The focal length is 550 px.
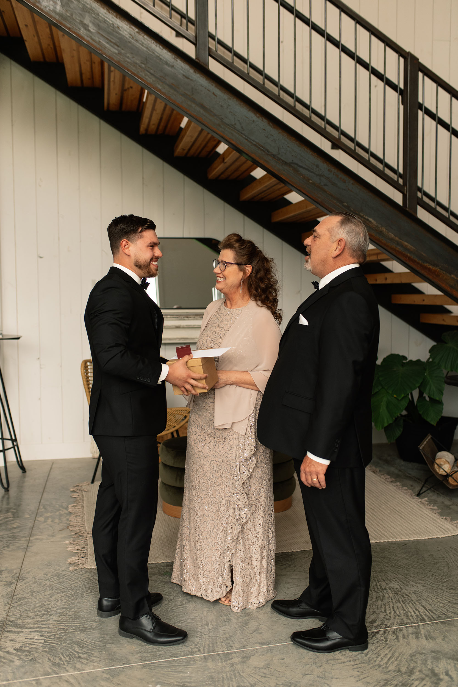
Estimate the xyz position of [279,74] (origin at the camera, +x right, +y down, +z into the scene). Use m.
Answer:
(0.30, -1.61, 3.27)

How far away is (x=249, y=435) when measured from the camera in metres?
2.56

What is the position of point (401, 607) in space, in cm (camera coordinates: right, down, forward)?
(83, 127, 262)

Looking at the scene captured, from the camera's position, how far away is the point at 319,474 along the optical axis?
6.91ft

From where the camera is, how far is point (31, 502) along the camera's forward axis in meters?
4.01

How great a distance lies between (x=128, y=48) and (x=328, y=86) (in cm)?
282

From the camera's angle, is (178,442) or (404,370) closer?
(178,442)

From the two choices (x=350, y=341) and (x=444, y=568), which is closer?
(x=350, y=341)

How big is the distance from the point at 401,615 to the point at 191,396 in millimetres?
1429

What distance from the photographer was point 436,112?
365 cm

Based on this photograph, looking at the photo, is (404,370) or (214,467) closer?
(214,467)

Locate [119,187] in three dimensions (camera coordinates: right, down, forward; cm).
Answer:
(-100, -142, 497)

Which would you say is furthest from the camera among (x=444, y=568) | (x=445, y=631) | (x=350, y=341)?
(x=444, y=568)

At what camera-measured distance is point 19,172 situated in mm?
4793

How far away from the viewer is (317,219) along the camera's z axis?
17.6 feet

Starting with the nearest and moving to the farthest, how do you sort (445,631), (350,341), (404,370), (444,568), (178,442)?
(350,341) → (445,631) → (444,568) → (178,442) → (404,370)

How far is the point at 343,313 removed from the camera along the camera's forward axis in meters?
2.08

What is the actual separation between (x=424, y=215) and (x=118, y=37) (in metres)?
3.99

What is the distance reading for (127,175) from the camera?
196 inches

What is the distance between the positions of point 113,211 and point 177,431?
81.4 inches

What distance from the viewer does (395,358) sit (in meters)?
4.71

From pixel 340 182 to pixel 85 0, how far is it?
1.80m

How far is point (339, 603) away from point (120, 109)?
4241 millimetres
